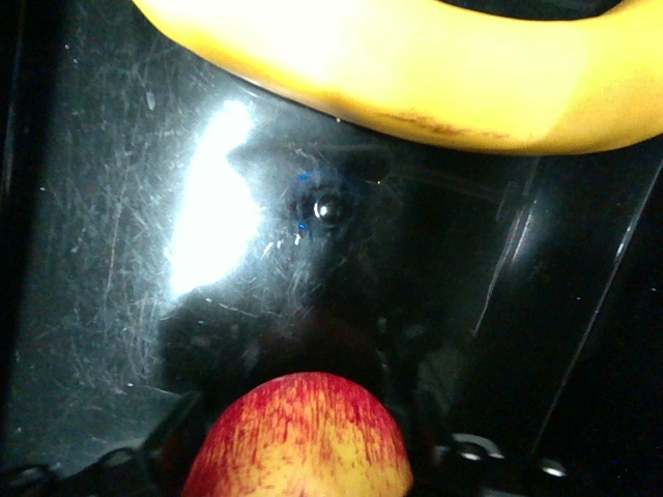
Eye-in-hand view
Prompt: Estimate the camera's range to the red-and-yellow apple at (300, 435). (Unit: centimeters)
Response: 10.3 cm

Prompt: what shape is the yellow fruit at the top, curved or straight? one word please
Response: curved

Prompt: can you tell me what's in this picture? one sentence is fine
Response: a yellow banana and a red-and-yellow apple are on a shiny, scratched black surface with a bright patch of glare.

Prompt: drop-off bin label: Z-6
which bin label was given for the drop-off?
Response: bin Z-6

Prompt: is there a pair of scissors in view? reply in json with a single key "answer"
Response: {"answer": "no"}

